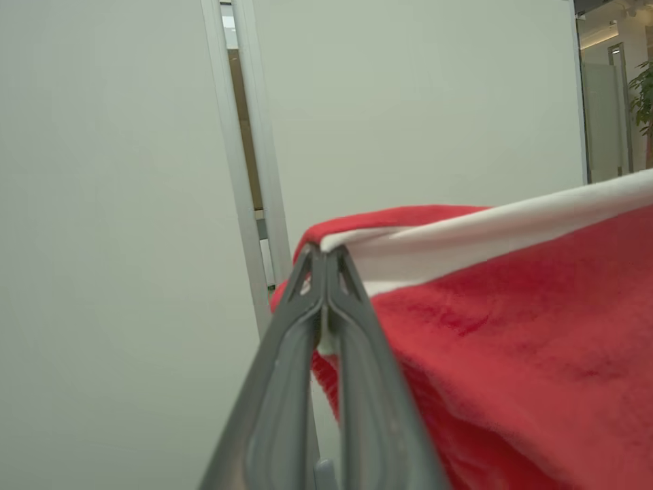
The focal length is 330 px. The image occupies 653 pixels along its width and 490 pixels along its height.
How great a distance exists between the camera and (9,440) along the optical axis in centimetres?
46.7

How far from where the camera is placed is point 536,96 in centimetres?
78.8

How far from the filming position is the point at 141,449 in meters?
0.549

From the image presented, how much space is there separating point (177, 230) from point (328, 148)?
31.6 cm

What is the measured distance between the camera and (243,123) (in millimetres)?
578

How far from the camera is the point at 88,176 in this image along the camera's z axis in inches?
19.17

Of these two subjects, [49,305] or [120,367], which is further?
[120,367]

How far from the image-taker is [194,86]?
0.539 m

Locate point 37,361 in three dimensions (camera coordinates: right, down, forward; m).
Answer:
(-0.440, 0.179, 0.476)

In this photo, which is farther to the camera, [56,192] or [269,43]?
[269,43]

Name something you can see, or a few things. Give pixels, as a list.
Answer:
- glazed doorway [601,115]

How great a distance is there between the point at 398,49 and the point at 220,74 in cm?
37.3

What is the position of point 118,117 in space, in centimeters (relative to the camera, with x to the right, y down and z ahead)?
(-32.8, -20.2, 49.7)

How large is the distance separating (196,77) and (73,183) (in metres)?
0.259

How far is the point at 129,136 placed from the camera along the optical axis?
506mm

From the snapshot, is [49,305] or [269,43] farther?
[269,43]

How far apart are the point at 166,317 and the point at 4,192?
0.982ft

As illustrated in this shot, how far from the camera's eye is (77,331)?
49.7 cm
